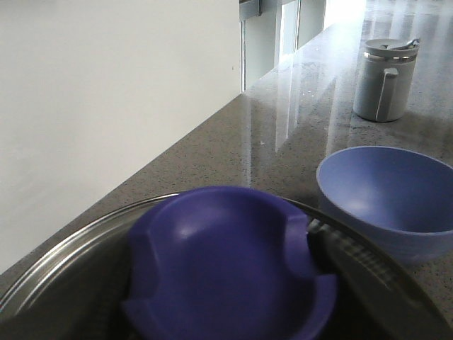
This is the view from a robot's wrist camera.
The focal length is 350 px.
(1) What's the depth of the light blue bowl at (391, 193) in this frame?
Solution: 16.6 inches
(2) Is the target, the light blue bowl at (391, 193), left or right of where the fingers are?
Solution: right
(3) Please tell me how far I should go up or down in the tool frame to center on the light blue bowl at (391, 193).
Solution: down by 4.6 inches
